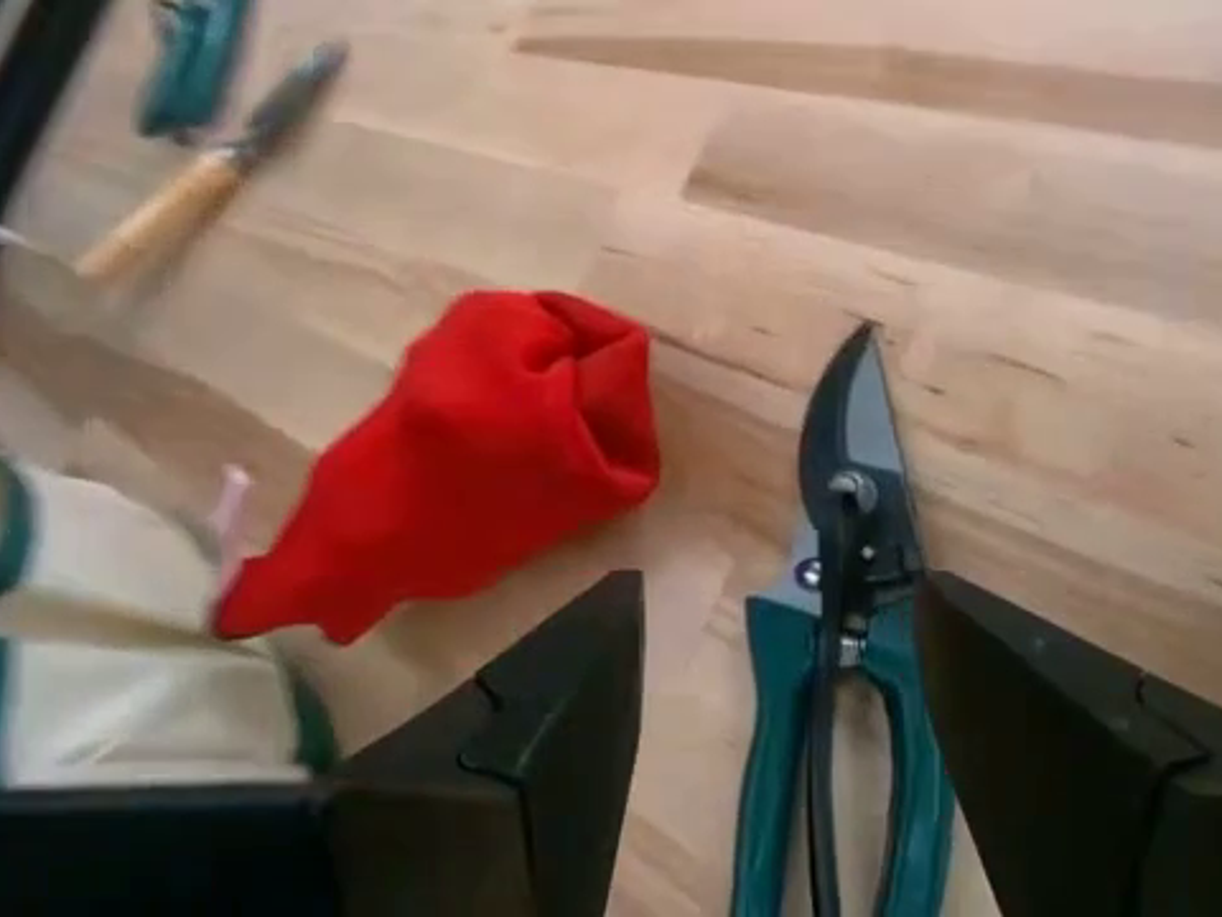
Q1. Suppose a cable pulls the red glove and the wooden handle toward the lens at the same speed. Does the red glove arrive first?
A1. yes

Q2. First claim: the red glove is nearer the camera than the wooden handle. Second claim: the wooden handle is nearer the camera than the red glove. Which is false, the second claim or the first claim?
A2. the second claim

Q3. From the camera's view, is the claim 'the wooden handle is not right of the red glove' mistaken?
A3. no

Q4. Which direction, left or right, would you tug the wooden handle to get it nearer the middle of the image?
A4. right

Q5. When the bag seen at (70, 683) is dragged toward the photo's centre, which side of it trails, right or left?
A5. left

